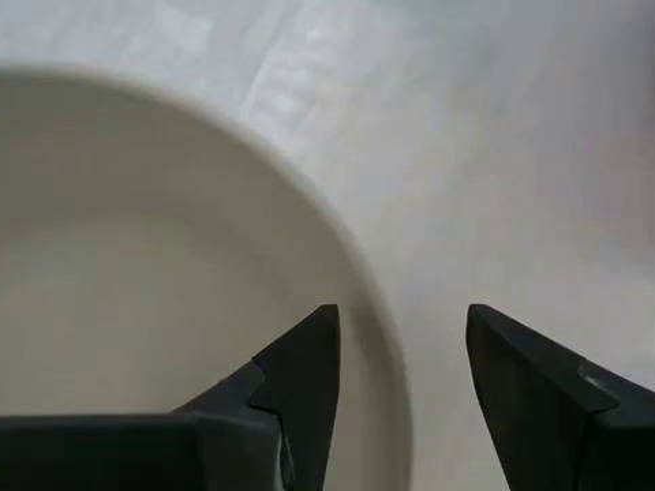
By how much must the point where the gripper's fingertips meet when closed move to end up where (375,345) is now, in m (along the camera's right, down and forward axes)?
(-0.001, 0.018, 0.056)

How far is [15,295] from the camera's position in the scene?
0.15 meters

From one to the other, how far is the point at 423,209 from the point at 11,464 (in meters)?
0.16

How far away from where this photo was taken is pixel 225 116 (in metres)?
0.17

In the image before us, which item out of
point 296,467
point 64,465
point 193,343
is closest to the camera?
point 64,465

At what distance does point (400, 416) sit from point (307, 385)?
0.329 ft

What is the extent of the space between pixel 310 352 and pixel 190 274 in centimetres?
9.6

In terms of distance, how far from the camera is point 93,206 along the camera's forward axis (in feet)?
0.53

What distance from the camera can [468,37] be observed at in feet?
0.63

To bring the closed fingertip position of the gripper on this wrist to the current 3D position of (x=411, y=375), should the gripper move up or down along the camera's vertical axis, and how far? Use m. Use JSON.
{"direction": "down", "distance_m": 0.030}

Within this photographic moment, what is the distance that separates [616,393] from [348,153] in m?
0.14

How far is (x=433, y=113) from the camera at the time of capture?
0.18 metres

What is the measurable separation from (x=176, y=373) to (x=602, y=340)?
0.558 feet

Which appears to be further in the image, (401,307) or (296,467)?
(401,307)

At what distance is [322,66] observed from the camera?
182mm

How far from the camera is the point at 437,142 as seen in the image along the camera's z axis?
0.600 feet

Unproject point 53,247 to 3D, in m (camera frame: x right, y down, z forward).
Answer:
(-0.094, 0.001, 0.159)

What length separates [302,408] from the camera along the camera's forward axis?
0.230 feet

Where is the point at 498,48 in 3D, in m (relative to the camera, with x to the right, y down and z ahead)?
(0.077, -0.089, 0.194)

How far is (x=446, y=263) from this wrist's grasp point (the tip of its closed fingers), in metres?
0.07

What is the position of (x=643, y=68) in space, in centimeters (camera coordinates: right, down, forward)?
(15.3, -8.6, 20.1)

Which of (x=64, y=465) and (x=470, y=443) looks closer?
(x=64, y=465)

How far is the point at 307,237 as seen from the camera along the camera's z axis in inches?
6.71

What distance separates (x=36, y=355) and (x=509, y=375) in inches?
5.88

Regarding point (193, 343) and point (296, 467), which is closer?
point (296, 467)

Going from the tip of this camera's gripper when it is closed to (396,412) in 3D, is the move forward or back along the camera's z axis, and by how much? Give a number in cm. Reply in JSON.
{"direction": "forward", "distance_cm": 5.3}

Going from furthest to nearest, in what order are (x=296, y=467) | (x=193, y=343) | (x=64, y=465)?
(x=193, y=343)
(x=296, y=467)
(x=64, y=465)
